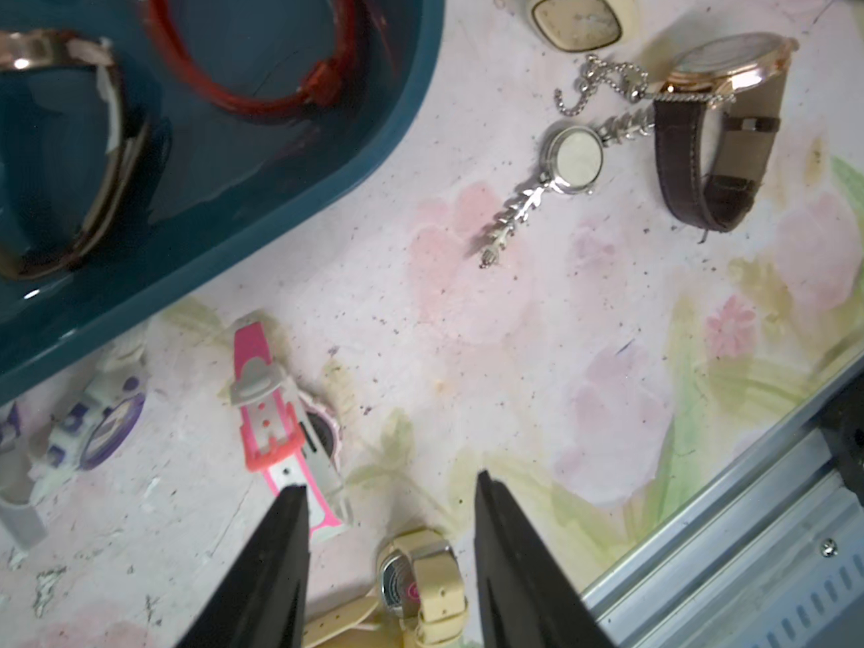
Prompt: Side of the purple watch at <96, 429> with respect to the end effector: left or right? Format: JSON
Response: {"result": "left"}

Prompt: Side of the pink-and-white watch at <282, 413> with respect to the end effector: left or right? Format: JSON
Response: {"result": "left"}

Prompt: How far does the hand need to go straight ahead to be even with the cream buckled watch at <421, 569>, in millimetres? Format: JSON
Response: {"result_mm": 29}

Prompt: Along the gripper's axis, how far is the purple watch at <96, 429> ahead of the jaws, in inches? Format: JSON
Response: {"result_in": 1.5}

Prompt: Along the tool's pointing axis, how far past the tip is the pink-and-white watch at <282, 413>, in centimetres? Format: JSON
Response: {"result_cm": 4.6}

